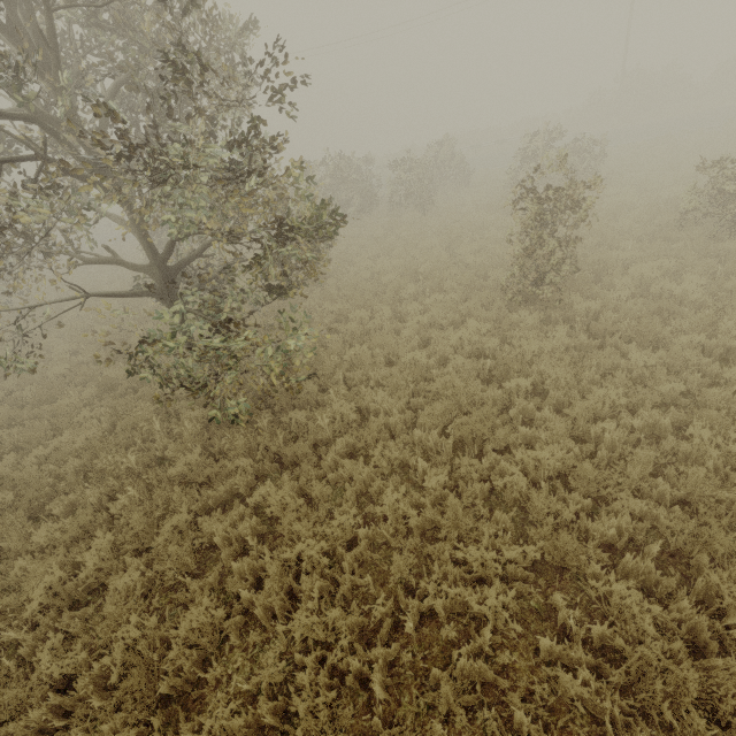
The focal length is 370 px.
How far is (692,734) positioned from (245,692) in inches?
163

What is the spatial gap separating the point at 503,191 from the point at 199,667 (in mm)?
19581

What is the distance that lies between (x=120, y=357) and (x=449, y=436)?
33.4 ft

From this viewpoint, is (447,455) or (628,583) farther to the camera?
(447,455)

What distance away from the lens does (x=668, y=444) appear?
17.2ft

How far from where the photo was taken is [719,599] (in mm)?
3586

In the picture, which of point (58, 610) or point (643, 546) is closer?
point (643, 546)

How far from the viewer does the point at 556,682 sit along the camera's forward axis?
3.55 metres

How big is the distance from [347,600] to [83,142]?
882 cm

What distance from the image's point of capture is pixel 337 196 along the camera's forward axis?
19984 millimetres

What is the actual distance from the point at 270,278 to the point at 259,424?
2.70 meters

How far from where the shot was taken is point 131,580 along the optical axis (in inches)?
203

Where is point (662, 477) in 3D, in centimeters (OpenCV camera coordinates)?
(395, 147, 493)

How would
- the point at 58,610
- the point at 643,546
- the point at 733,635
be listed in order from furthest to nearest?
the point at 58,610, the point at 643,546, the point at 733,635

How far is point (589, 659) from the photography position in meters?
3.44

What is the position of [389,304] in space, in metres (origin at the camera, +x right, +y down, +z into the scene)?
(0.62, -1.85, 10.70)

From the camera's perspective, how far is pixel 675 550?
14.0ft

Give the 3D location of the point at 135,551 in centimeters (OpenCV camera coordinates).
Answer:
(-365, 288, 577)

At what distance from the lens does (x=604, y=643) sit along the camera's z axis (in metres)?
3.72

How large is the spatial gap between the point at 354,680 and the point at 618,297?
351 inches

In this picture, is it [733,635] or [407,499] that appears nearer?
[733,635]

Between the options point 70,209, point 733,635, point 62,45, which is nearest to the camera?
point 733,635

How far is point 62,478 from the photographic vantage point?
7570mm
